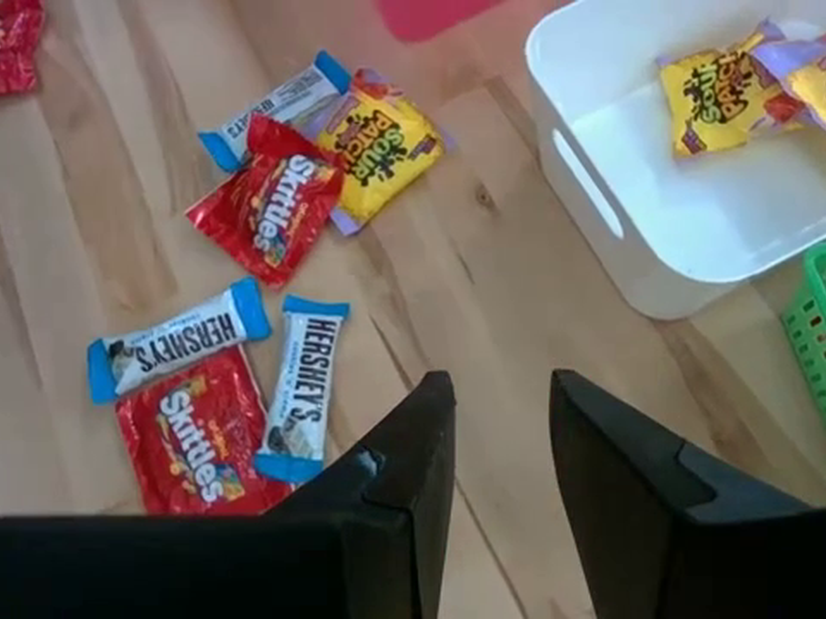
(1) Should someone behind the camera, looking the same way, grab the red packet at <264, 214> with their left or right hand to avoid reaching across their body?
Solution: left
(2) Is the red packet at <264, 214>'s pixel x-coordinate less than half the image width?
Solution: yes
